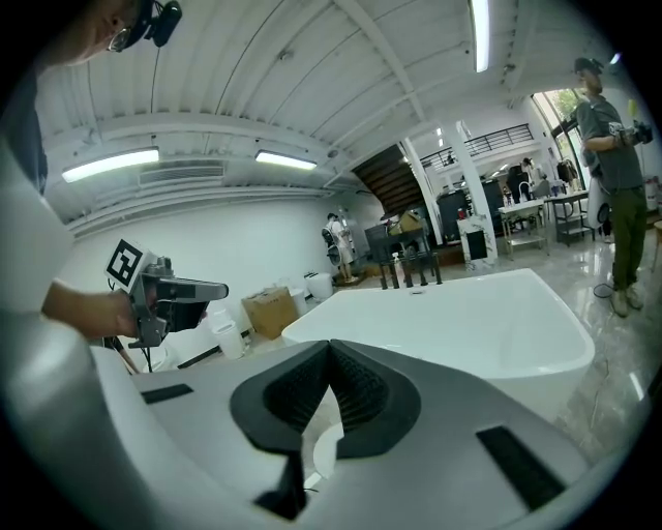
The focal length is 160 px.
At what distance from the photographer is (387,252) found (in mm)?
3399

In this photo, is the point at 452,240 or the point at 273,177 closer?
the point at 452,240

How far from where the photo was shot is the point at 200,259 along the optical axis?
2.31 m

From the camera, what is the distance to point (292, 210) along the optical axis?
3937 mm

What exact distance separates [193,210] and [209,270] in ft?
3.81

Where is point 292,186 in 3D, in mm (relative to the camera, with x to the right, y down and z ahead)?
(-865, -1938, 3720)

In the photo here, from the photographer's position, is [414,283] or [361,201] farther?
[361,201]

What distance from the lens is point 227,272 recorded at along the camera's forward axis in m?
2.62

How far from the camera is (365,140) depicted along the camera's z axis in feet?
9.15

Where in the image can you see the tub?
(475, 321)

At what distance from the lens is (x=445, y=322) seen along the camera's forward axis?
2.017 feet

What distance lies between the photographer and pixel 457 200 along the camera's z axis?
2.34 meters

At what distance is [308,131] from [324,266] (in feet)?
10.68

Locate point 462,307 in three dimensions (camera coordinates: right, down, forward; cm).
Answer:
(70.1, 23.2, 63.3)

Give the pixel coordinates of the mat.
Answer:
[323,451]

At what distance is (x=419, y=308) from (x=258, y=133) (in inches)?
101.56

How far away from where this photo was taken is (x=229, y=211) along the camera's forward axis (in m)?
2.78

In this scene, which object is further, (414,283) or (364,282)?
(364,282)

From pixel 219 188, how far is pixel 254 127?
1.24m
